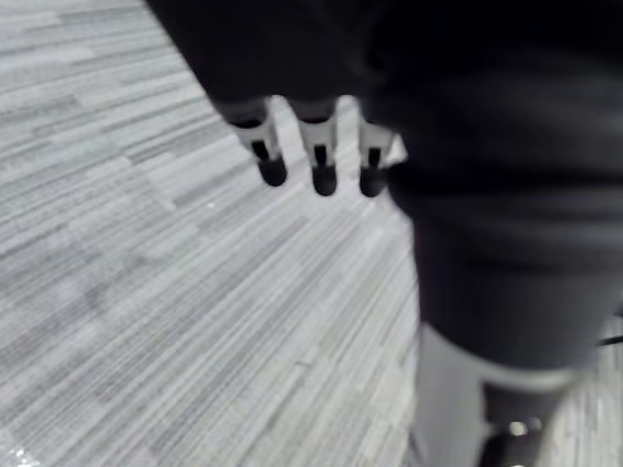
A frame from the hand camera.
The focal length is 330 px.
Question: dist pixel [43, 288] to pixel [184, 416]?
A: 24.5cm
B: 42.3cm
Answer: A: 24.5cm

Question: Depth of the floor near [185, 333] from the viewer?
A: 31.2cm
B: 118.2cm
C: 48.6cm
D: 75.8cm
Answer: C: 48.6cm

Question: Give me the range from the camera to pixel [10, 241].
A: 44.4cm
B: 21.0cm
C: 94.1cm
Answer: A: 44.4cm

